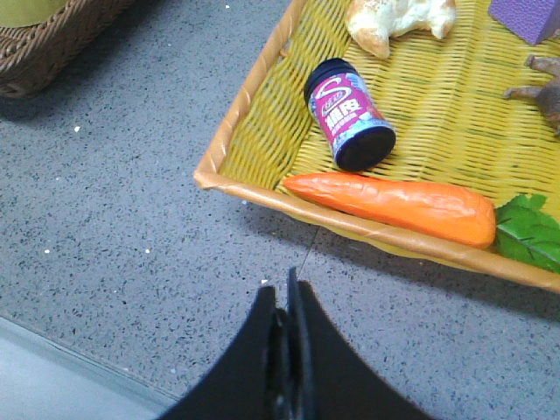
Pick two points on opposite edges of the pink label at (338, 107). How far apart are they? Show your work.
True size: about 4.1 cm
Endpoints: (318, 119), (367, 92)
Size in pixels = sqrt((367 - 318)^2 + (119 - 92)^2) = 56 px
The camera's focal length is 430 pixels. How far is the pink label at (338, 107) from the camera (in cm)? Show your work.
Distance = focal length * true size / size in pixels = 430 * 4.1 / 56 = 31.5 cm
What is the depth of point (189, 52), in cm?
43.8
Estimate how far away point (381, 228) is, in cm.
24.0
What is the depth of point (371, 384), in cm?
6.9
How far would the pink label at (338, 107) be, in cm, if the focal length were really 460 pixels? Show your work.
Distance = focal length * true size / size in pixels = 460 * 4.1 / 56 = 33.7 cm
